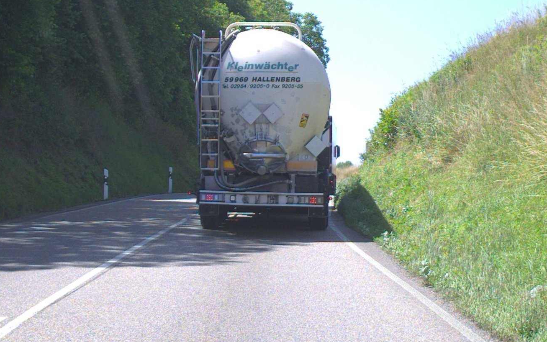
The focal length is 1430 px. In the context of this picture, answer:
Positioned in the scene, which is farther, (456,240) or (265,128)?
(265,128)

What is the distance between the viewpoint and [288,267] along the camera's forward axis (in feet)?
66.1

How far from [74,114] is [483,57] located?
15840 mm

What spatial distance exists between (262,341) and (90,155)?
33.8 meters

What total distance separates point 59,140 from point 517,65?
16.5 meters

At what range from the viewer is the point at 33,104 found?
42699 mm

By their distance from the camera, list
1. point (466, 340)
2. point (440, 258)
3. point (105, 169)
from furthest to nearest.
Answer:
point (105, 169) → point (440, 258) → point (466, 340)

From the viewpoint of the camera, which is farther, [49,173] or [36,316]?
[49,173]

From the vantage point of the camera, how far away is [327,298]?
16.1m

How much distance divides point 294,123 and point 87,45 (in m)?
24.6

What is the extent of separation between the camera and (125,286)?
16889 mm

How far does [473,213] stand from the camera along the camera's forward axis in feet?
79.3

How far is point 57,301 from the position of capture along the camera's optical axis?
15.2 meters

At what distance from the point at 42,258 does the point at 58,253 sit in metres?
0.63

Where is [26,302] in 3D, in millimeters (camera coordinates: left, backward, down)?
(2602, -15155, 1374)

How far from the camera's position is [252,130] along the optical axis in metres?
25.6

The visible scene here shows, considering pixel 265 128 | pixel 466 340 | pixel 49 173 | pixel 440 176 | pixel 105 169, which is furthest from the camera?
pixel 105 169

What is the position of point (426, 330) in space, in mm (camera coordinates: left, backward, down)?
(-1444, -13483, 1488)

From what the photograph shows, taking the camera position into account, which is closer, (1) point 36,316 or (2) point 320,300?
(1) point 36,316

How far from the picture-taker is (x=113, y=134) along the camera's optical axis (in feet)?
172

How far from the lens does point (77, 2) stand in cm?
4640

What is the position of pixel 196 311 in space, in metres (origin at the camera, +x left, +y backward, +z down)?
(0.79, -14.67, 1.43)

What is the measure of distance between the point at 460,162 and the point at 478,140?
2.16 ft
